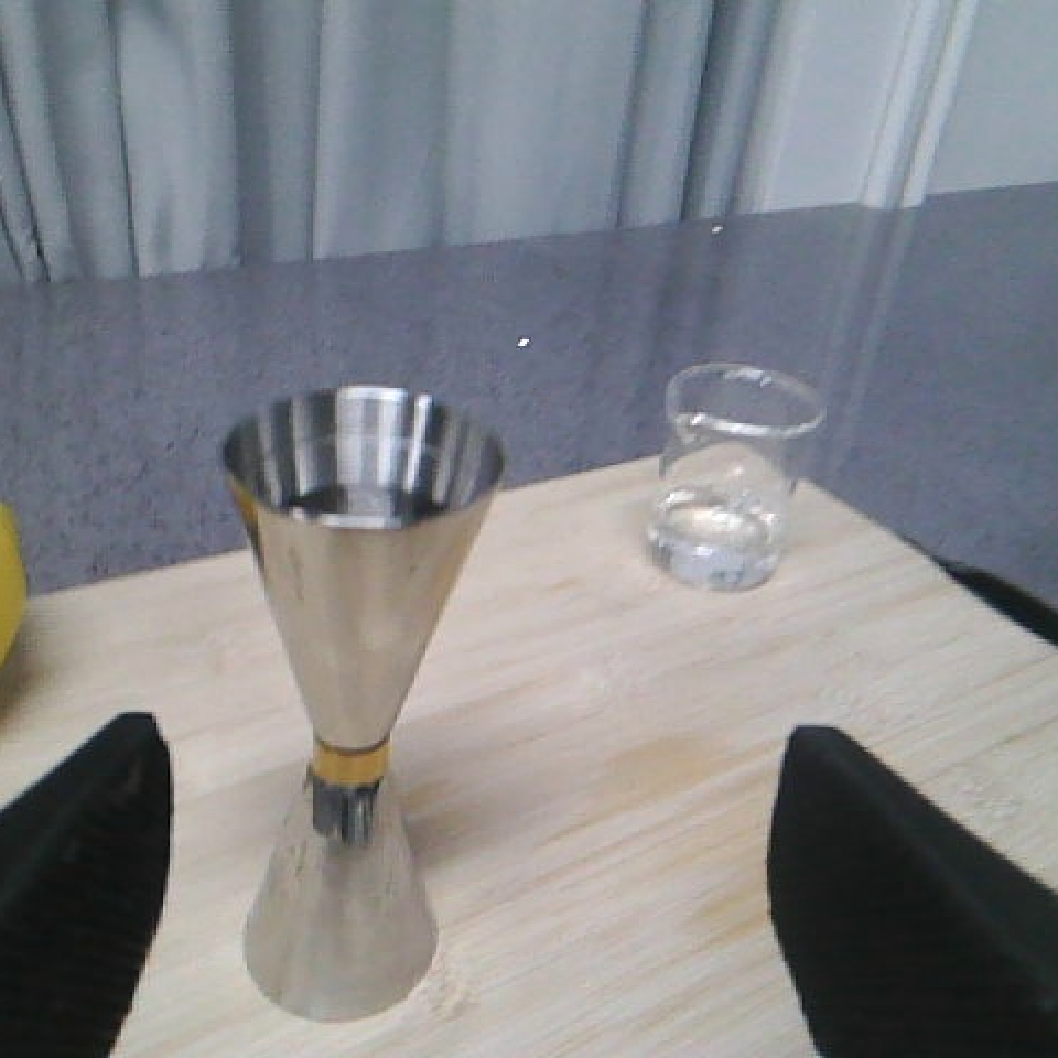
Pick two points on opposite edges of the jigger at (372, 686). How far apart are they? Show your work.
Real size ≈ 12.5 cm
Edge pixels: (359, 386), (387, 1007)
Size in pixels = √((387 − 359)² + (1007 − 386)²) = 622 px
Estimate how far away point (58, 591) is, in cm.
36.1
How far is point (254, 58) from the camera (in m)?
0.623
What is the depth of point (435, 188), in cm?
73.0
